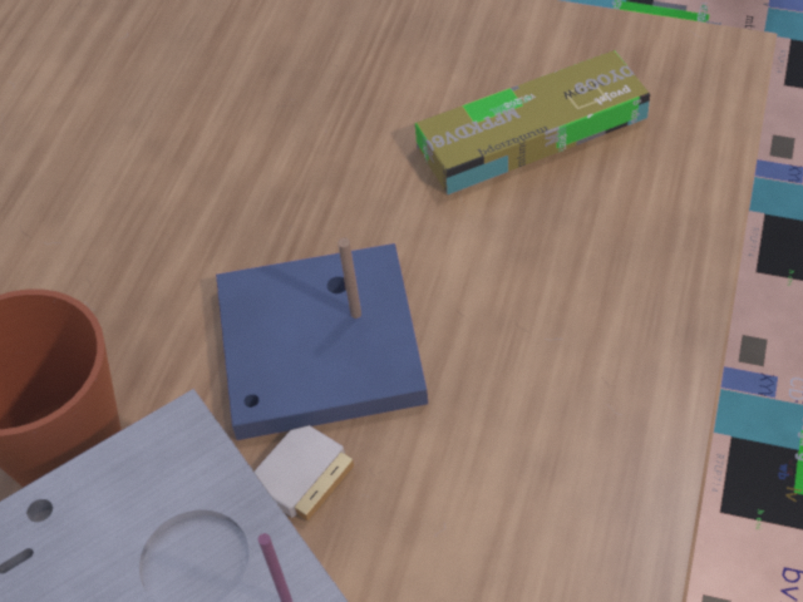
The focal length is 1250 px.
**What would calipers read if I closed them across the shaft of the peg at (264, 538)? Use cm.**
~0.4 centimeters

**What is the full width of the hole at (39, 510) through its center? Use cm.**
~1.0 centimeters

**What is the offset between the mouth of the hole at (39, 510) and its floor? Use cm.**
~0.9 centimeters

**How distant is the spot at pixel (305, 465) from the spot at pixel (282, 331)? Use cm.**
~7.4 centimeters

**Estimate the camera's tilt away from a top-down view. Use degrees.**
~37 degrees

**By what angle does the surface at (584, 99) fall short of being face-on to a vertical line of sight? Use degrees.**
~0 degrees

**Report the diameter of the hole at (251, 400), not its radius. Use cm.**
~0.7 centimeters

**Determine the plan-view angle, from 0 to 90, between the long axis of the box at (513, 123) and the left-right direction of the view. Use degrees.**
~24 degrees

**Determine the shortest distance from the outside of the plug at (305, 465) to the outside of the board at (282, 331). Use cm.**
~0.5 centimeters

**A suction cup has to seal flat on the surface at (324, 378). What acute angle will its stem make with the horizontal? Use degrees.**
~90 degrees

